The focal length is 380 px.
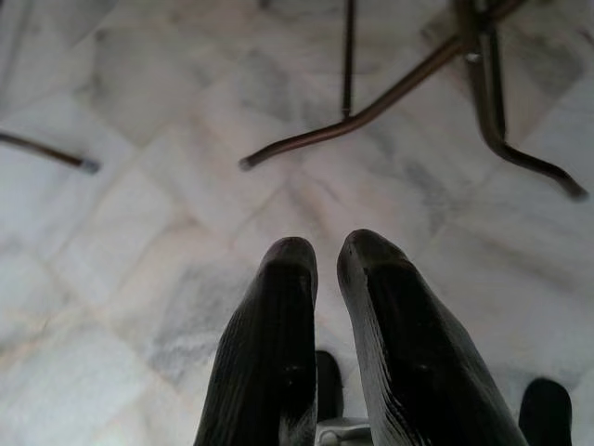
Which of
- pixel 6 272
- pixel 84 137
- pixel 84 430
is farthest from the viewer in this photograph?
pixel 84 137

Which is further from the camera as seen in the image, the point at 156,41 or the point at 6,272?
the point at 156,41

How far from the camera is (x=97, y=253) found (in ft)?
2.429

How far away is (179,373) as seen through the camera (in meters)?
0.658

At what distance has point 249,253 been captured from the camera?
707 millimetres

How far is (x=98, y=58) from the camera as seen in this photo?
86.7 centimetres

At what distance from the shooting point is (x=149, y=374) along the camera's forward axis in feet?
2.169

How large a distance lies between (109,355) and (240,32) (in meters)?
0.735

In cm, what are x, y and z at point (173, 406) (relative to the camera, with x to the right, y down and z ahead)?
(-21.9, 31.6, 64.5)

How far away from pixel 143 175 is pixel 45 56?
400 millimetres

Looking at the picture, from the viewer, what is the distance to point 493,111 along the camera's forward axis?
0.481 m

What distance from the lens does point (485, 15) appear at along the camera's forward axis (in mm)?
362

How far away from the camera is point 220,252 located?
2.337ft

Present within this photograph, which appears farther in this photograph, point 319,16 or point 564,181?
point 319,16

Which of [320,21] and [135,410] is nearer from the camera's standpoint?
[135,410]

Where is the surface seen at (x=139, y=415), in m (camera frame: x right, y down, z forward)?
(-0.278, 0.332, 0.646)

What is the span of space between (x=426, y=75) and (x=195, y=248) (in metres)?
0.497

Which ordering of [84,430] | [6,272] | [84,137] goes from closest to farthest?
[84,430], [6,272], [84,137]

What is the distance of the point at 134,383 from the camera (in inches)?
25.97

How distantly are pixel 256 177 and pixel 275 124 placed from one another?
0.130 metres

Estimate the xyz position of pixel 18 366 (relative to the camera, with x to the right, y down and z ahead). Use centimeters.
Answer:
(-51.6, 26.2, 68.3)

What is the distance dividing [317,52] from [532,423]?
0.811 metres

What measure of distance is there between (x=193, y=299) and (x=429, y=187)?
0.495m
